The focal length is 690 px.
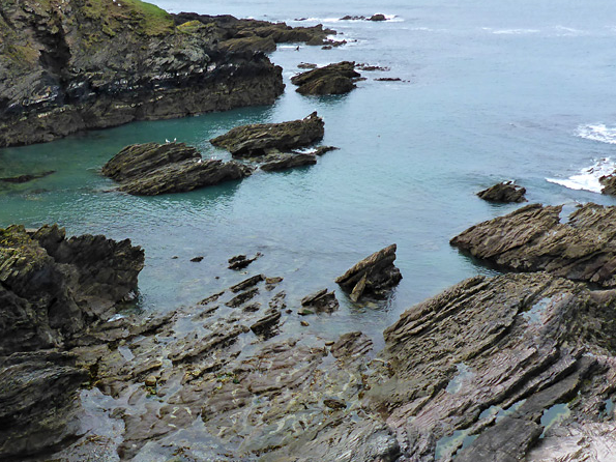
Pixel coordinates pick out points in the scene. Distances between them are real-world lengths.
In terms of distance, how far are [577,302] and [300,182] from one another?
33875 mm

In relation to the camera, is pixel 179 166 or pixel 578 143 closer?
pixel 179 166

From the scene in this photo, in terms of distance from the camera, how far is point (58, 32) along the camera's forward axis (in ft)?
258

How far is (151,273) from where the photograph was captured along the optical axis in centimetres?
4532

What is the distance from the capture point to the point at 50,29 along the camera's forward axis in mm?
78241

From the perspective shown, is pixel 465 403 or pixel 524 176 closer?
pixel 465 403

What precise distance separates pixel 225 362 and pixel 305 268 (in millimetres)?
13835

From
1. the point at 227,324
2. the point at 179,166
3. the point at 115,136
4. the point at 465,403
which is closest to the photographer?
the point at 465,403

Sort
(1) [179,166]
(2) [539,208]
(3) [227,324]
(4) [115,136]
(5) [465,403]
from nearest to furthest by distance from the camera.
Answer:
(5) [465,403] → (3) [227,324] → (2) [539,208] → (1) [179,166] → (4) [115,136]

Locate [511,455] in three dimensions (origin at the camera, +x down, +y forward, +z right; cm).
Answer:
(819, 2584, 735)

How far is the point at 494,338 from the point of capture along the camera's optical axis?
35.4 meters

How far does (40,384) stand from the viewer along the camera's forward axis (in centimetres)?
2847

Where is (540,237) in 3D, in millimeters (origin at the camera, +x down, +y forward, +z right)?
(608, 50157, 15637)

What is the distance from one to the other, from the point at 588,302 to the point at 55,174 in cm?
4691

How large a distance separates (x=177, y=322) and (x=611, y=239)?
2845 centimetres

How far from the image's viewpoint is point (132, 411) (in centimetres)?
3043

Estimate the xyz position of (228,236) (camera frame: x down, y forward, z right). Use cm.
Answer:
(44, 5296, -614)

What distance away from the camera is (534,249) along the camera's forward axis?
4910cm

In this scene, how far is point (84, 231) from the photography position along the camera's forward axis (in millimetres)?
51554

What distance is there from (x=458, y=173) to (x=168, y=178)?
28.4 metres

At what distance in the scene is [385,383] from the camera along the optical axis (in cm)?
3405

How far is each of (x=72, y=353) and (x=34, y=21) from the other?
57.3m

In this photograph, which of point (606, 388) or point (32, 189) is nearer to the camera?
point (606, 388)
